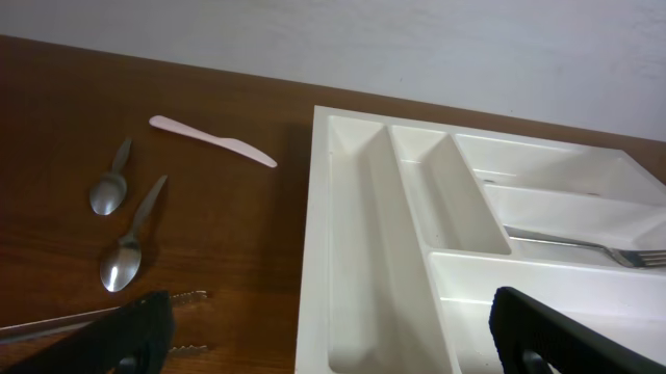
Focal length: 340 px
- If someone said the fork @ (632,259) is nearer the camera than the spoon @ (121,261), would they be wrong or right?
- Wrong
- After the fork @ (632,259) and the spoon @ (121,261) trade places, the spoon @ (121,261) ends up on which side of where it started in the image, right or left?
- Right
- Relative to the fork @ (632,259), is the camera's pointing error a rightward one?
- No
